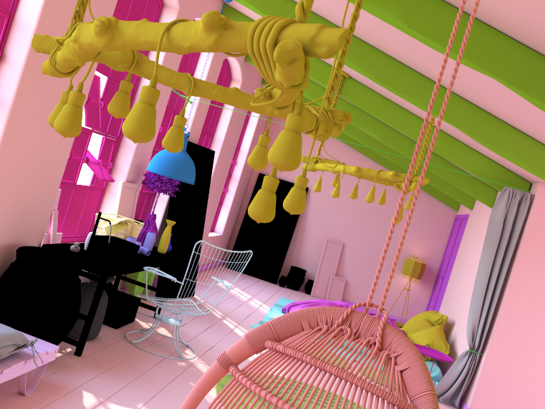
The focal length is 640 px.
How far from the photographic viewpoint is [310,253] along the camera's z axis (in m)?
14.0

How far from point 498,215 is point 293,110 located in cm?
609

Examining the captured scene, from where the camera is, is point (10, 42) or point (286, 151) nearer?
point (286, 151)

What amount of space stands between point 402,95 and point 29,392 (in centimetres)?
421

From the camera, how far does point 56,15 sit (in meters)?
4.73

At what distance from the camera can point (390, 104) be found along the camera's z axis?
8.21m

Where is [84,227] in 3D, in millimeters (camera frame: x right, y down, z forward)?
(-2075, 253, 6970)

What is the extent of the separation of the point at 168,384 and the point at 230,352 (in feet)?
13.0

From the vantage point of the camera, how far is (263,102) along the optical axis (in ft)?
6.90

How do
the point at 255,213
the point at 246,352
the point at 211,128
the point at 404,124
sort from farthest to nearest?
the point at 211,128, the point at 404,124, the point at 255,213, the point at 246,352

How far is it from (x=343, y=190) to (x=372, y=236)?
1.16m

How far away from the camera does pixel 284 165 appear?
73.5 inches

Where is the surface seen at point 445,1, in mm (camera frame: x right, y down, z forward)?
(1133, -1332, 4180)

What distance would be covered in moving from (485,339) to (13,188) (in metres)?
5.80

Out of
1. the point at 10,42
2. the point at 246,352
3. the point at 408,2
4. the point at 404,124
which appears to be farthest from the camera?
the point at 404,124

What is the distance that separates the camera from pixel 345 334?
182cm

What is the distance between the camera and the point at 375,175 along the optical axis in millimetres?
7316

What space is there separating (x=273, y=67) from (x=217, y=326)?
22.2 ft

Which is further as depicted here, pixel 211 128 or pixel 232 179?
pixel 232 179

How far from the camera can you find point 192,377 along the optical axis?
5.92 metres

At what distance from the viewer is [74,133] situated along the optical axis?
91.0 inches

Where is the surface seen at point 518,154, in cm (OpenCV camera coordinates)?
(231, -47, 604)
